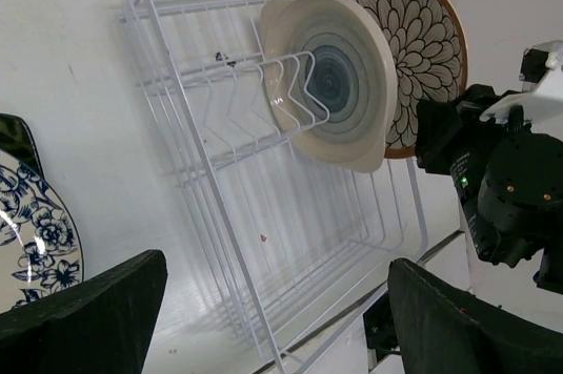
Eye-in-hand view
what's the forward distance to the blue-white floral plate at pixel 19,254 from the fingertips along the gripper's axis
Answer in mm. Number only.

98

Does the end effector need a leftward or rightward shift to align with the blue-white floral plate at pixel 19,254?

left

